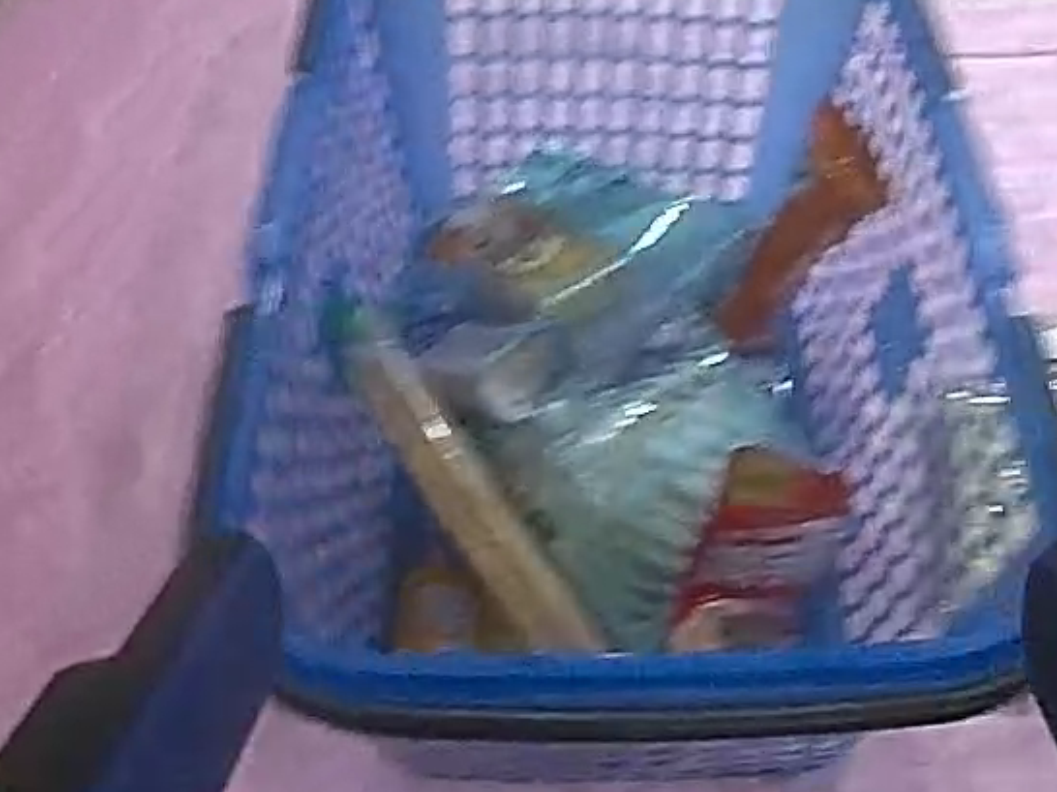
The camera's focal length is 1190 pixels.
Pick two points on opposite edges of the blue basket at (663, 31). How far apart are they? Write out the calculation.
True size ≈ 17.6 cm
Edges: (232, 322), (1035, 346)
Size in pixels = √((1035 - 232)² + (346 - 322)²) = 803 px
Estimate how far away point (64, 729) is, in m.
0.08
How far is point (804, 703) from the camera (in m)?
0.20
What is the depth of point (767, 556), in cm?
30.7
